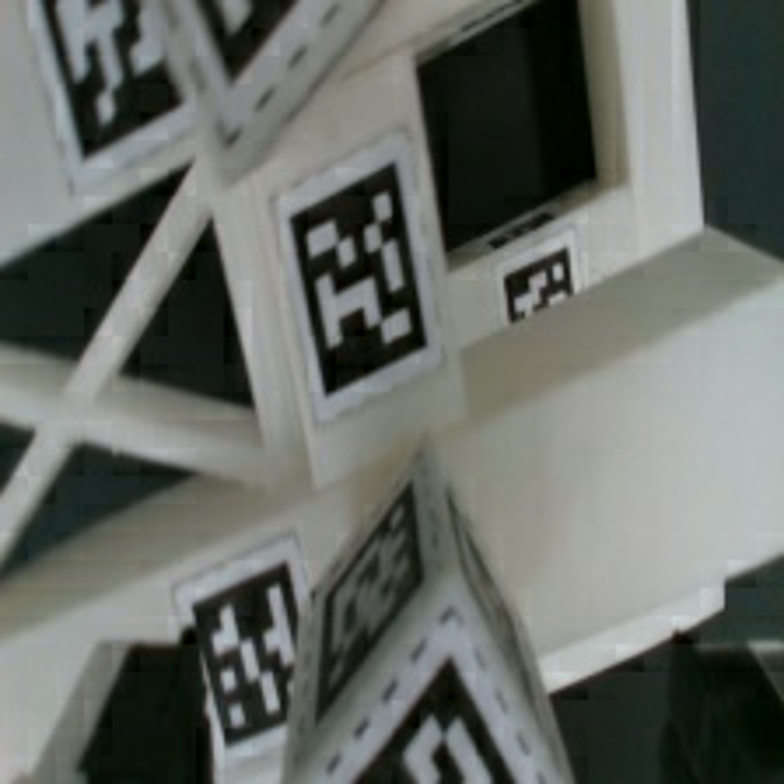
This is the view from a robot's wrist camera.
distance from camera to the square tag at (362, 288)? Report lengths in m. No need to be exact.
It's 0.10 m away.

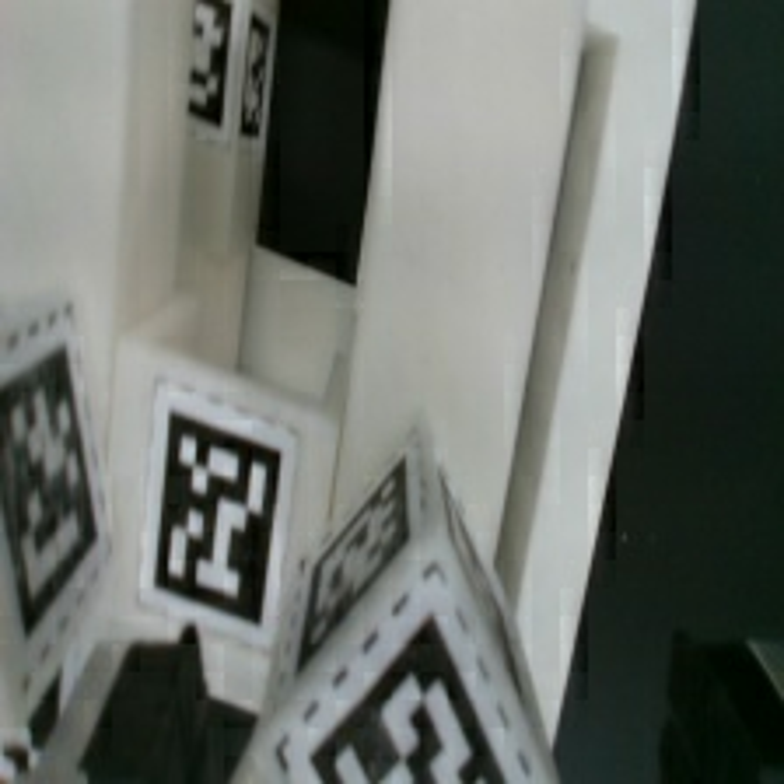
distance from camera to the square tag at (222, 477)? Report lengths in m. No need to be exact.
It's 0.10 m away.

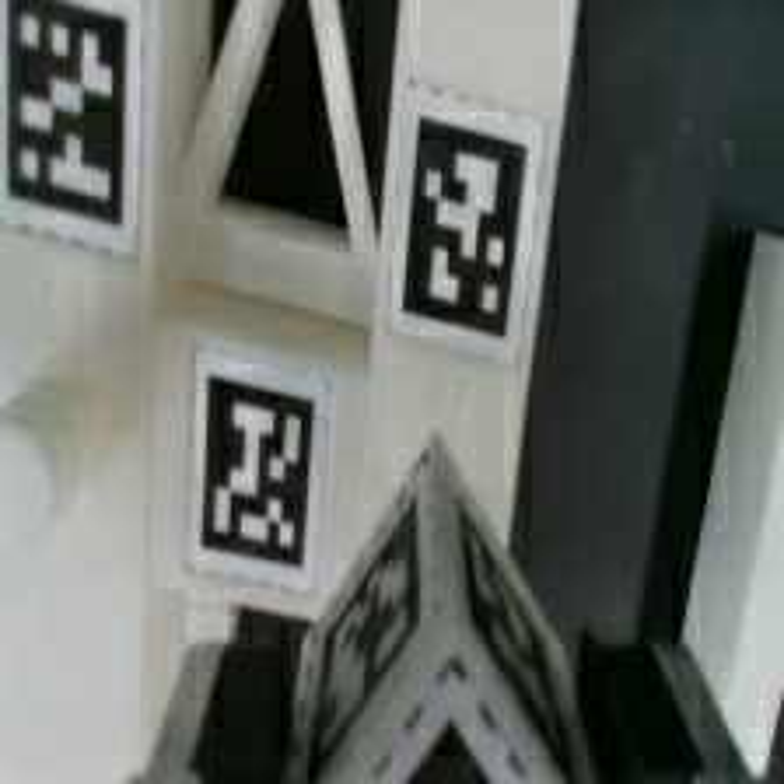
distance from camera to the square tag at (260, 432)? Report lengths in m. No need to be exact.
It's 0.10 m away.

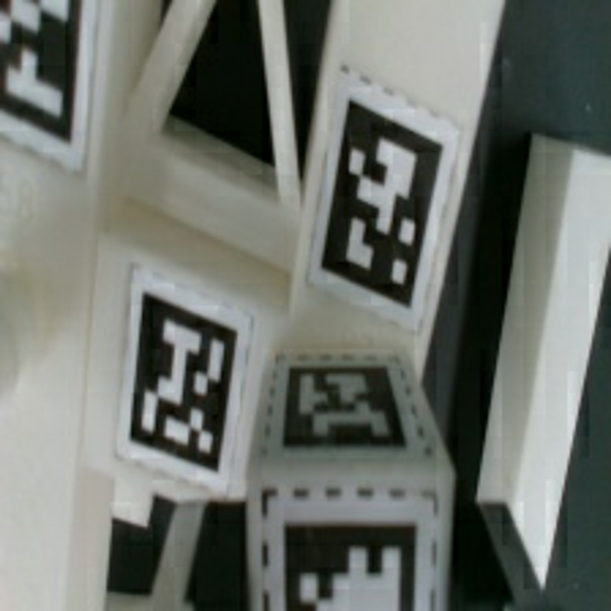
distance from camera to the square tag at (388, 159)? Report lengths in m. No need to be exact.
It's 0.09 m away.

